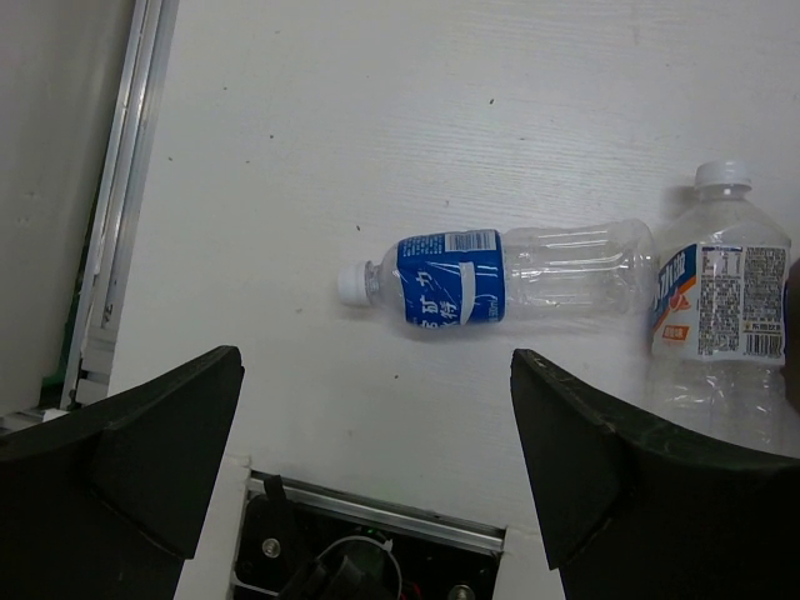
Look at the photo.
Need to know: does aligning with the blue bottle require a leftward move of the jaws? Return a boolean.
Answer:
false
How far forward must the end effector still travel before its fingertips come level with the blue bottle? Give it in inches. Number only.
Answer:
5.2
